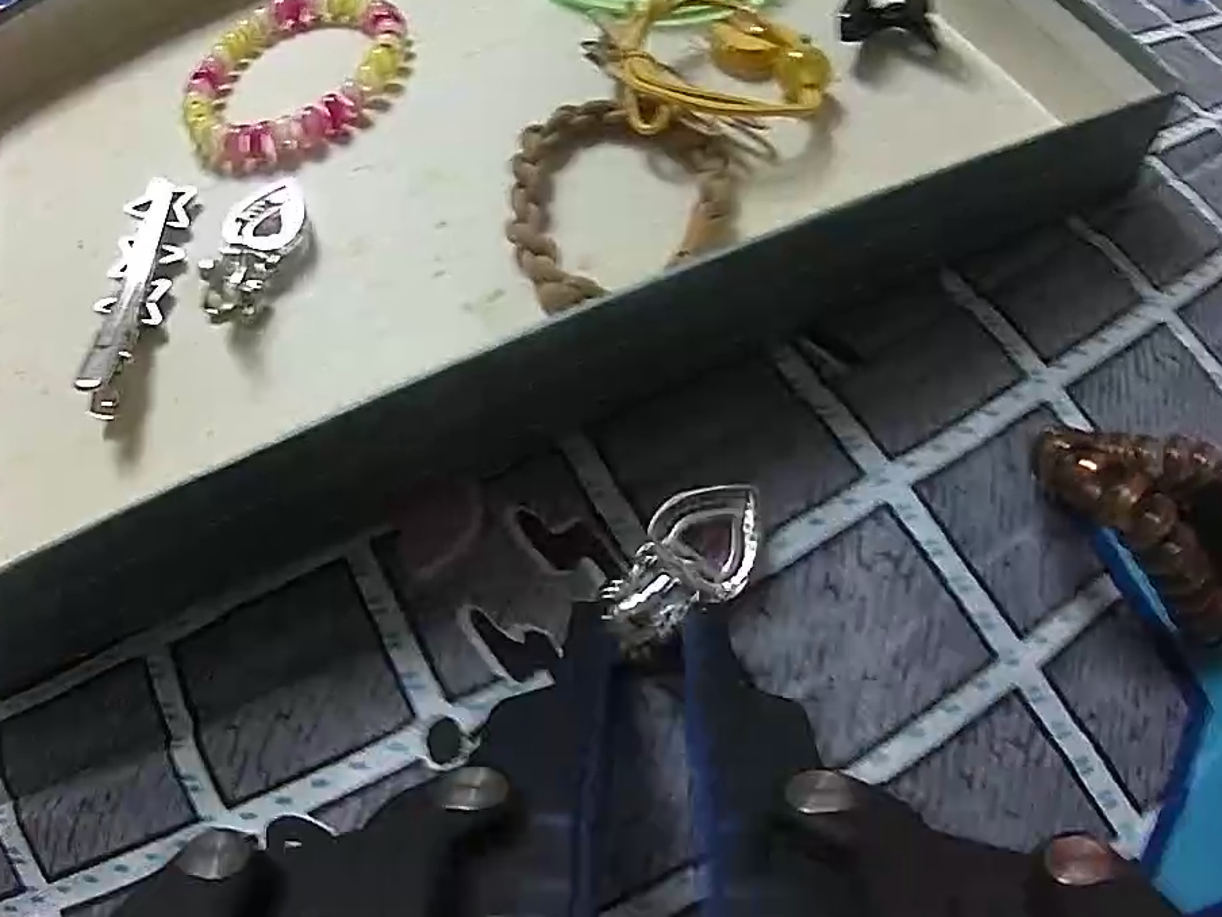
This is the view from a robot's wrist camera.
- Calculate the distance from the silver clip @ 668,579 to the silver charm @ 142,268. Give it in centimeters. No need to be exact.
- 13 cm
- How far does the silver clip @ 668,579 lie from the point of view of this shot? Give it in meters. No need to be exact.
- 0.13 m
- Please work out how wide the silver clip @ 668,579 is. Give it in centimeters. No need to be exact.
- 2 cm
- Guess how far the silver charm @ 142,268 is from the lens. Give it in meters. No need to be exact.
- 0.16 m
